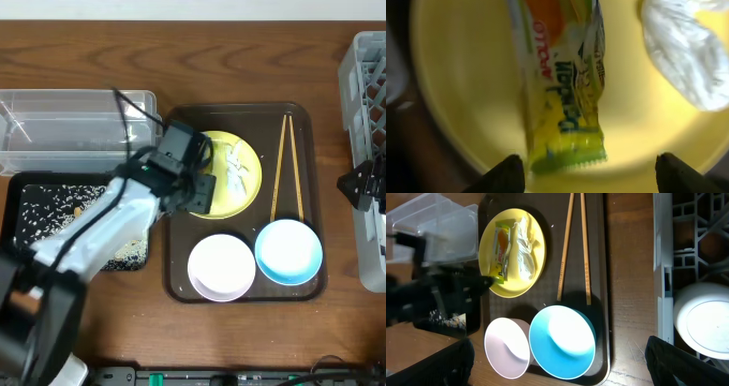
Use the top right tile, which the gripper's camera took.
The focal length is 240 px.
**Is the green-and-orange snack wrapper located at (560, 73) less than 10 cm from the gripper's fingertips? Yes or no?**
Yes.

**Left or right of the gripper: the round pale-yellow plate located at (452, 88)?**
left

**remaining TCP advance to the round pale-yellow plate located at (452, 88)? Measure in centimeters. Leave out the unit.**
3.2

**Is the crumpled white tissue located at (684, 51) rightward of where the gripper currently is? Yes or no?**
Yes.

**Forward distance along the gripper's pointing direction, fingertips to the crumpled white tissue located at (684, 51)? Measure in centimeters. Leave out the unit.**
5.1

